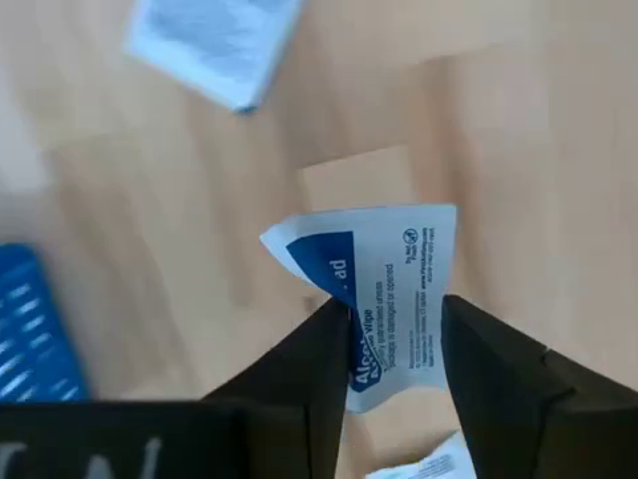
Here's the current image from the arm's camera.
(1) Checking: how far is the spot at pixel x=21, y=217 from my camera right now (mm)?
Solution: Approx. 186 millimetres.
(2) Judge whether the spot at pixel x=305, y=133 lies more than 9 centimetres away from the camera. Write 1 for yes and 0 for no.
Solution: 1
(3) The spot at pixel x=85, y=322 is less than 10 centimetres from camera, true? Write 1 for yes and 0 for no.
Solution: 0
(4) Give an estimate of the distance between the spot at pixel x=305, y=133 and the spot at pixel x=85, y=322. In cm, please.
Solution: Approx. 12.8 centimetres.
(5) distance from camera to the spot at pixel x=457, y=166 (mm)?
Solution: Approx. 155 millimetres.
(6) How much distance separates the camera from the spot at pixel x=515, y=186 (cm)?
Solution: Approx. 15.4 centimetres.
